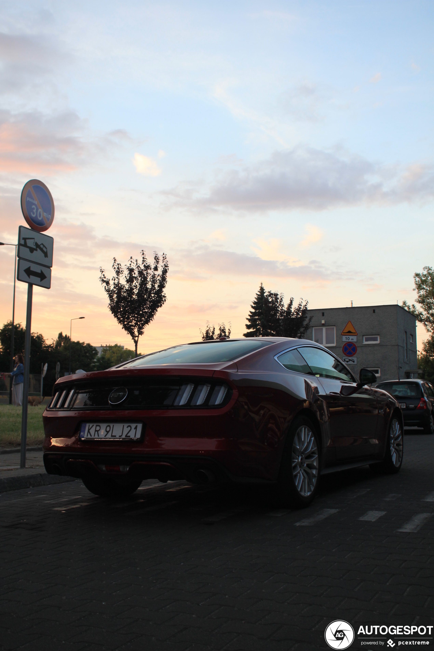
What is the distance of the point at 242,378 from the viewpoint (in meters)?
4.80

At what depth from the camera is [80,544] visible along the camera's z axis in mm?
4234

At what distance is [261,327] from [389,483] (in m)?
28.3

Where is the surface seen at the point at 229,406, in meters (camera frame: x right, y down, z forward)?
(0.09, 0.59, 4.60)

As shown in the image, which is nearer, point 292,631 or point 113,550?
point 292,631

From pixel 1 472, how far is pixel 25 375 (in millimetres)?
1406

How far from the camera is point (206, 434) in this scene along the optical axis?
14.9ft

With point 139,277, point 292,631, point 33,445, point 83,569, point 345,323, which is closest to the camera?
point 292,631

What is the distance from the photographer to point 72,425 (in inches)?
203

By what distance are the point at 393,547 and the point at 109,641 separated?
6.95 ft

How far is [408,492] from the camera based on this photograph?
626 centimetres

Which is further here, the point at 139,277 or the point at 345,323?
the point at 345,323

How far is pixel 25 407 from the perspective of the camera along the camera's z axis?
7793 millimetres

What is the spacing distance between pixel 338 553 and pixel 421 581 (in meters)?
0.68

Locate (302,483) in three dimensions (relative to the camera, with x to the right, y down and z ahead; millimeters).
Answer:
(726, 1336, 5359)

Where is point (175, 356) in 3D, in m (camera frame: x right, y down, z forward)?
(-0.37, 0.27, 5.55)

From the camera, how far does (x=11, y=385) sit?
29047mm

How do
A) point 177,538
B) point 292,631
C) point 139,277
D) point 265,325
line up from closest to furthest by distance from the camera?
point 292,631 → point 177,538 → point 139,277 → point 265,325

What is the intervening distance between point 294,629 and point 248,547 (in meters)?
1.38

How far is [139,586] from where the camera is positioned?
3.29m

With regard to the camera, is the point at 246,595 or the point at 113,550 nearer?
the point at 246,595

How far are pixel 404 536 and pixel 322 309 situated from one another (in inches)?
1674

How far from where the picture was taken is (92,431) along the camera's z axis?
16.4ft
